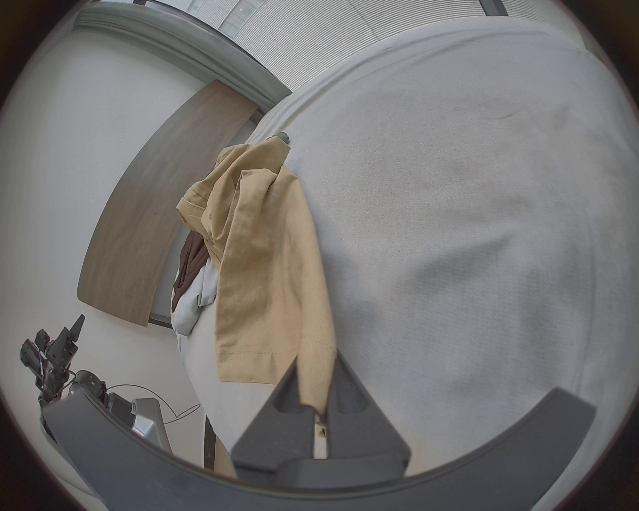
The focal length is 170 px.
What depth does the camera see the spot at pixel (x=185, y=357) at in mm? No need to be exact. Answer in JSON.

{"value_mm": 347}

Depth of the spot at pixel (x=369, y=169) from the viewer in mm? No need to be exact. Answer in JSON.

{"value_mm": 160}

What distance separates the spot at pixel (x=423, y=283) from the camera in mm? No need to be exact. Answer in JSON.

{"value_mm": 95}

Where along the depth axis is the spot at pixel (x=345, y=172), counting from the camera in mm? No need to be exact. Answer in JSON.

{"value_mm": 184}

Report the depth value at the spot at pixel (x=374, y=371). In mm, please. No need to be exact. Answer in JSON.

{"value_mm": 94}

